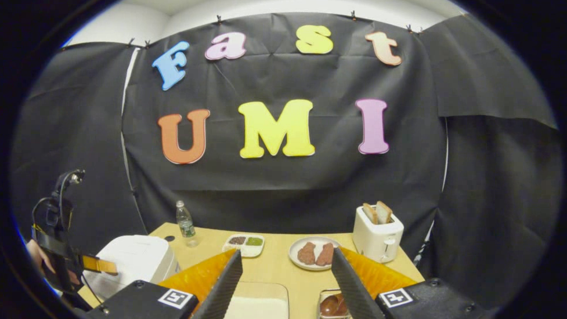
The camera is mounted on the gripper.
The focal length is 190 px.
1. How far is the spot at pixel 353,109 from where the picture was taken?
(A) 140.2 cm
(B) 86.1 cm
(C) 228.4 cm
B
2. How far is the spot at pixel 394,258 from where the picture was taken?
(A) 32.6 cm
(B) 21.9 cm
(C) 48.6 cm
C
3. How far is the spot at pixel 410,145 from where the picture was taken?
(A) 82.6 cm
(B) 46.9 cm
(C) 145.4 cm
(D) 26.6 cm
A
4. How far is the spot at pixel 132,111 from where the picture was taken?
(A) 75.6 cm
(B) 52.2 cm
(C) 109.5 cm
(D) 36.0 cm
A
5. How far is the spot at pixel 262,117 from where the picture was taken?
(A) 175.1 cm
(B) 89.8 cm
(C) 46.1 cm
B
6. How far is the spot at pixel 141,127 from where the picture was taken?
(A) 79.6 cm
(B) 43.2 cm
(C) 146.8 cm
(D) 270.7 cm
A
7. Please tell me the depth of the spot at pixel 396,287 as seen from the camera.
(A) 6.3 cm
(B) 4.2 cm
A
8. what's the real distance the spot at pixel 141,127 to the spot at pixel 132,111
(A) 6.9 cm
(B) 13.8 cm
B
